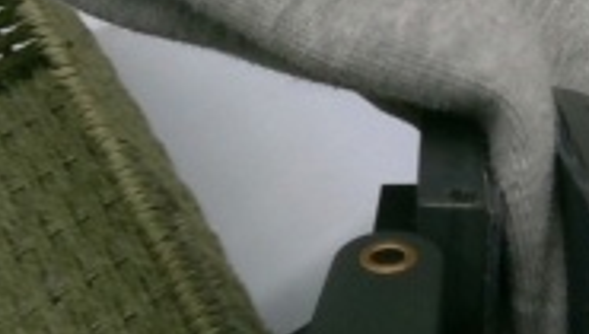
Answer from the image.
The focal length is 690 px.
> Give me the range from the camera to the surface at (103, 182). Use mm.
about 332 millimetres
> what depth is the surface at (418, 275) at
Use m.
about 0.065 metres
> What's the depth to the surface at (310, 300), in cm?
about 30.5 centimetres
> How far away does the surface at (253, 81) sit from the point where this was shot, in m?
about 0.356 metres
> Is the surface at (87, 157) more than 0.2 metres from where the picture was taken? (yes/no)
yes
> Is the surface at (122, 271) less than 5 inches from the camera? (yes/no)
no
